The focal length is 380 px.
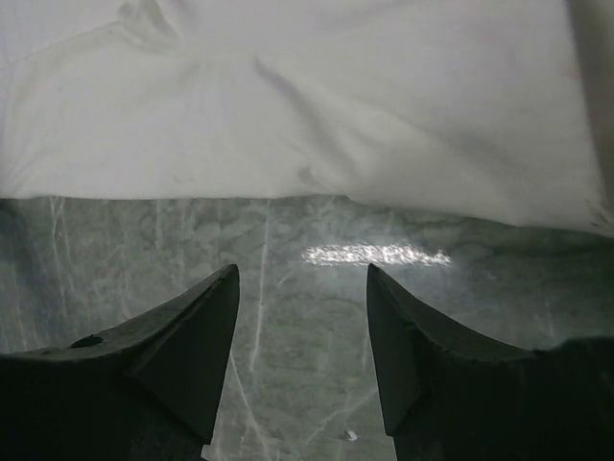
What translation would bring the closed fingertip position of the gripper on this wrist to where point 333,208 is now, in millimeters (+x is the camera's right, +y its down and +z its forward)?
(15, -29, 50)

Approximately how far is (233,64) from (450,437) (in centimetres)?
20.8

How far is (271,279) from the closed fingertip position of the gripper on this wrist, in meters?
0.090

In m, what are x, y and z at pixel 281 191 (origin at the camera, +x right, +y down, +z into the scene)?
(-0.019, -0.021, 0.215)

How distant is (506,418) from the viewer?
0.046 meters

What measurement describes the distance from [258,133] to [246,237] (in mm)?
66

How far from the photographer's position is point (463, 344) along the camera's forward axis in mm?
74

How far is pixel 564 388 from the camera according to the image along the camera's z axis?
35 millimetres

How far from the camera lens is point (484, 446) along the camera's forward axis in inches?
2.05

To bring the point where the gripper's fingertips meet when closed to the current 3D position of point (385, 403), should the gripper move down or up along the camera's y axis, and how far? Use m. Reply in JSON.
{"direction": "down", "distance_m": 0.032}

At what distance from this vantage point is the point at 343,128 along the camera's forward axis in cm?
18.4

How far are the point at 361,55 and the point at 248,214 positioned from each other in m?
0.112

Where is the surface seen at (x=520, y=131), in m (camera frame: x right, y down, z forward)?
(0.079, -0.037, 0.144)

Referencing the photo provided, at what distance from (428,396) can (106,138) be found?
1.028 ft

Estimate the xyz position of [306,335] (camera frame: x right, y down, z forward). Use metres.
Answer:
(-0.005, 0.066, 0.231)

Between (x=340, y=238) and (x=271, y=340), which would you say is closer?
(x=340, y=238)

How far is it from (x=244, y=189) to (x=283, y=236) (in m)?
0.038

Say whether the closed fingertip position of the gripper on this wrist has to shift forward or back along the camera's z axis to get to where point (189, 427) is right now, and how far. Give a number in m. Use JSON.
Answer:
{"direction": "back", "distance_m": 0.058}

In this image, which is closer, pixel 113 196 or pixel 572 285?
pixel 572 285

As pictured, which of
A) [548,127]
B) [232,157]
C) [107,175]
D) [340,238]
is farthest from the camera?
[107,175]

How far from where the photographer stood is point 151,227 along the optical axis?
11.59 inches

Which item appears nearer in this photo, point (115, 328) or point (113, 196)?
point (115, 328)

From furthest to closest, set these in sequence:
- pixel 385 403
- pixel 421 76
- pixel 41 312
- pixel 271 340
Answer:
pixel 41 312 > pixel 271 340 > pixel 421 76 > pixel 385 403

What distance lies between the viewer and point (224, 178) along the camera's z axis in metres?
0.236

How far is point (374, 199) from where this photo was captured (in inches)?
7.27

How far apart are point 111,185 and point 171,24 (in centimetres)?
14.4

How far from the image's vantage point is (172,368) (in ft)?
0.266
